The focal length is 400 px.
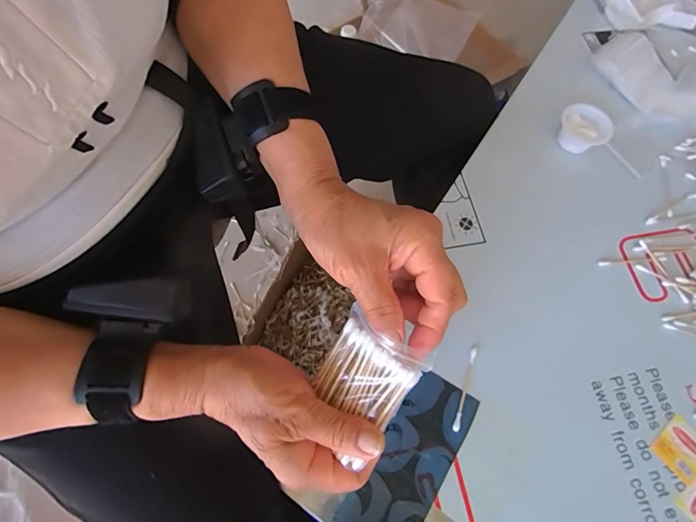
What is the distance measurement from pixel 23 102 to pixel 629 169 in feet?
1.726

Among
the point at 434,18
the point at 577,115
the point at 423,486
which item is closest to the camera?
the point at 423,486

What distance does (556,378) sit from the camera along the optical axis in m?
0.359

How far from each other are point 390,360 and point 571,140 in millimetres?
350

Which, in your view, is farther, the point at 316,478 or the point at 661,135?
the point at 661,135

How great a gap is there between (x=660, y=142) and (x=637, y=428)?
0.321 metres

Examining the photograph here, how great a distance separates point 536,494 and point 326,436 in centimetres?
21.0

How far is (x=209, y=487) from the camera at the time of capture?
0.951 ft

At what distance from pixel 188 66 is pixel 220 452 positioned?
291 mm

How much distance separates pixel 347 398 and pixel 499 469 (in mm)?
174

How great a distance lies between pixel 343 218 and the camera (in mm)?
231

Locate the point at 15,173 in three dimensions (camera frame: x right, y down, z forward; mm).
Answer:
(-132, -35, 159)

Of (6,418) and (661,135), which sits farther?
(661,135)

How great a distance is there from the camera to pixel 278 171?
0.832 ft

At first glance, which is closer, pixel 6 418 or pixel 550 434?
pixel 6 418

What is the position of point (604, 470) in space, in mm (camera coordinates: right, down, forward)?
(214, 175, 333)

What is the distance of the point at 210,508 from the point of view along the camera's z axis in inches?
11.19

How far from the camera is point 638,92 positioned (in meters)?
0.469

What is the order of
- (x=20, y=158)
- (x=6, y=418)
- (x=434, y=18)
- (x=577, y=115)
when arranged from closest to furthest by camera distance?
(x=20, y=158) < (x=6, y=418) < (x=577, y=115) < (x=434, y=18)

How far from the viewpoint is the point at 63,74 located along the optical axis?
6.27 inches

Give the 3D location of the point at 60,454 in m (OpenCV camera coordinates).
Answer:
(-0.194, 0.130, 0.270)

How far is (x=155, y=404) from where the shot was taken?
0.767 feet

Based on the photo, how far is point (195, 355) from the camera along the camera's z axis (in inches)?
9.83
